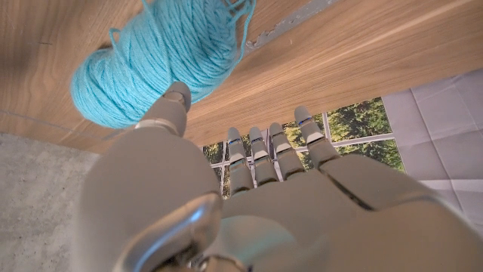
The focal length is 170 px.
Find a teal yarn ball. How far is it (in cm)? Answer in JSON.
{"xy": [175, 45], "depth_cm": 16.2}
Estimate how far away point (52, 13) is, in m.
0.223
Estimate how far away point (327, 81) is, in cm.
33.1
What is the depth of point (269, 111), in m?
0.428
